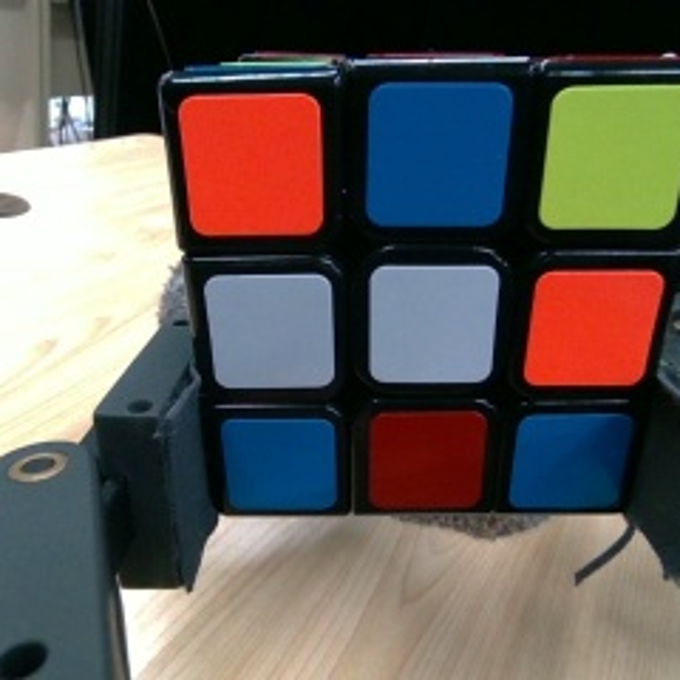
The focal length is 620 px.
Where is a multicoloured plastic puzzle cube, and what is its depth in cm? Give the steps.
Pixel: (432, 290)
Edge pixels: (188, 283), (670, 283)
Size in the image = 670 - 188 = 482 px
Physical size ~ 6.1 cm
Depth = focal length * physical size / size in the image = 620 * 6.1 / 482 = 7.8 cm
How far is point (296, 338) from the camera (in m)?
0.081
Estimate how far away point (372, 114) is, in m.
0.070
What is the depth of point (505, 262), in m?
0.076
